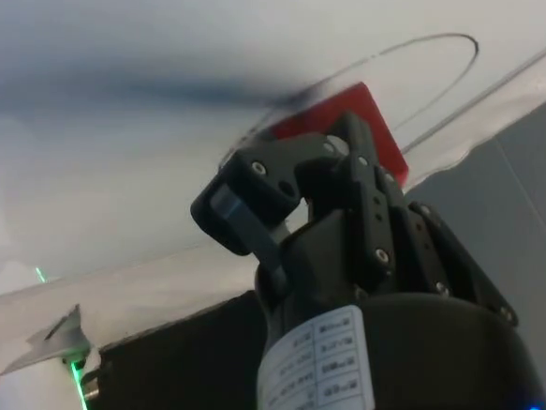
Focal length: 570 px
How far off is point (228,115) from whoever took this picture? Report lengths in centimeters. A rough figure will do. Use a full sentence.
Point (228,115) has a depth from the camera of 24 centimeters.
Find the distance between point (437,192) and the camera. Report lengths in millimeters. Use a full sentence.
In camera coordinates, point (437,192) has a depth of 1392 millimeters.
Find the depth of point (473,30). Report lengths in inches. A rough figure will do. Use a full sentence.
The z-distance from the camera to point (473,30) is 11 inches.
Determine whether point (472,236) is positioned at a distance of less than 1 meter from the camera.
No.
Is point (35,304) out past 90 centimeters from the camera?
No.
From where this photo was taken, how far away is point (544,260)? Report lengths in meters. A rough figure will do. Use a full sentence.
Point (544,260) is at a depth of 1.23 meters.
